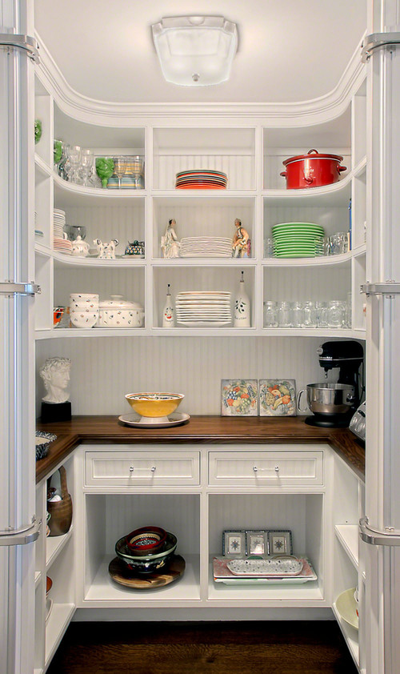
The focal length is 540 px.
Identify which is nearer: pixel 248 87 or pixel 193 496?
pixel 248 87

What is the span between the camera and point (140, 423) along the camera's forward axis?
8.87 ft

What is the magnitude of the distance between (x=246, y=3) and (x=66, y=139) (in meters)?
1.42

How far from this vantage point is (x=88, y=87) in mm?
2516

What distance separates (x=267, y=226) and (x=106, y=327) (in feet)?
3.57

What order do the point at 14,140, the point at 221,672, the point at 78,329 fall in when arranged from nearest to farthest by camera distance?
the point at 14,140
the point at 221,672
the point at 78,329

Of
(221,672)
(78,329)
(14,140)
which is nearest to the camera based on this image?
(14,140)

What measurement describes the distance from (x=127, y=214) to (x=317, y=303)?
1.17 metres

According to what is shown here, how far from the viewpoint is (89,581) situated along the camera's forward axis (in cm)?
260

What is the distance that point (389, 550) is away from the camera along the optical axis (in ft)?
4.09

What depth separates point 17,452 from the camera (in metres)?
1.23

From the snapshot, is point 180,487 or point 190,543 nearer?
point 180,487

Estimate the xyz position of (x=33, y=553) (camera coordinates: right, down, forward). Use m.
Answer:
(-0.40, 0.52, 1.28)

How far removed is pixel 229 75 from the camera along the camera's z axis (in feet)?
7.41

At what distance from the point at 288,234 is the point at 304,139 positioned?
58cm

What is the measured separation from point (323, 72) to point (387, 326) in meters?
1.60

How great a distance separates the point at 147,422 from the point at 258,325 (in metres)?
0.75

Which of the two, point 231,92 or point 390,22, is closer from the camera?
point 390,22

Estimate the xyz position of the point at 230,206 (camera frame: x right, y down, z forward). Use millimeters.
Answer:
(170, -735, 3031)

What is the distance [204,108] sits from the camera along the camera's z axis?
2680 mm

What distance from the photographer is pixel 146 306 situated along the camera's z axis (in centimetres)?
271

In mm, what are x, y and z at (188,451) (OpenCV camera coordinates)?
(-55, 540, 2541)

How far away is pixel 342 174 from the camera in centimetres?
297
